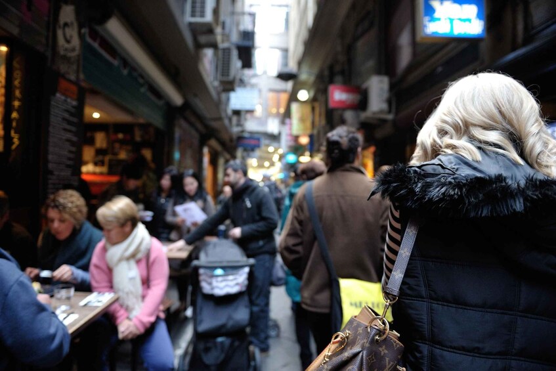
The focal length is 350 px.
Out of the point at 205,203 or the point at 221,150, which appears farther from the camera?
the point at 221,150

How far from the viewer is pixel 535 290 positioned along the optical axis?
1.07 metres

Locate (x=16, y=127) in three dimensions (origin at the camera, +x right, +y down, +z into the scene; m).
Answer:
(-2.60, -0.57, 3.45)

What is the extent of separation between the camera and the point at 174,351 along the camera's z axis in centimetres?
411

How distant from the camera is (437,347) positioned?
1077mm

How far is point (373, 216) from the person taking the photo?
2.64 meters

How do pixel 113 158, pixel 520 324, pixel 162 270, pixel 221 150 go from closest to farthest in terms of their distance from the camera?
1. pixel 520 324
2. pixel 162 270
3. pixel 113 158
4. pixel 221 150

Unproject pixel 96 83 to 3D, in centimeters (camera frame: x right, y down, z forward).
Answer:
(-263, -148, 505)

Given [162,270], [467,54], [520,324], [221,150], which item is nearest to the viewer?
[520,324]

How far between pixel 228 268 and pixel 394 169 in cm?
243

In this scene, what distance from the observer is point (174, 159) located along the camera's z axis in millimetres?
10188

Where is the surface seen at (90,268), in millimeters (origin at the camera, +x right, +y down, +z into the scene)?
(-1622, 723, 3010)

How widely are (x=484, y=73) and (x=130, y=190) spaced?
17.8 ft

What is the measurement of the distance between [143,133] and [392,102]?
22.0ft

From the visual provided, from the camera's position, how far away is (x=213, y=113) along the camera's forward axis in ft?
46.4

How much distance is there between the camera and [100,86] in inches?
205

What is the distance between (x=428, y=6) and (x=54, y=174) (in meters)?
5.29

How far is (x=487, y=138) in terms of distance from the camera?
3.79 feet

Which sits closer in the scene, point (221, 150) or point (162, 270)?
point (162, 270)

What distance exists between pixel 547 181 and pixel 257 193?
3.52 meters

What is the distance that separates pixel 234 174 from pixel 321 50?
43.5 ft

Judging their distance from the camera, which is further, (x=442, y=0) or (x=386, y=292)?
(x=442, y=0)

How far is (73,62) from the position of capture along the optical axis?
419 cm
